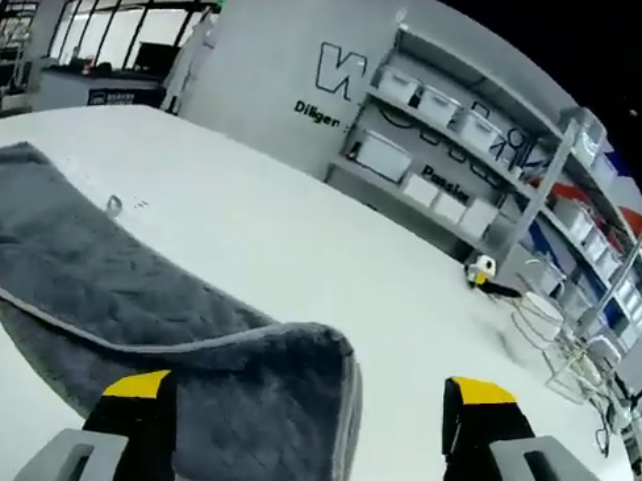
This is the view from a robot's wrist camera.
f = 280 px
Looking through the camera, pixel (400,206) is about 2429 mm away.
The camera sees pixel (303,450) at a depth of 159 mm.
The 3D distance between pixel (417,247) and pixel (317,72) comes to 2164 mm.
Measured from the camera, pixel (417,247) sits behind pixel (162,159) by 260 mm.
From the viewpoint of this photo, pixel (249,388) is 185 mm away.
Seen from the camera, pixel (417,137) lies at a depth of 2274 mm.
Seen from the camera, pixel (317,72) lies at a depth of 2230 mm.
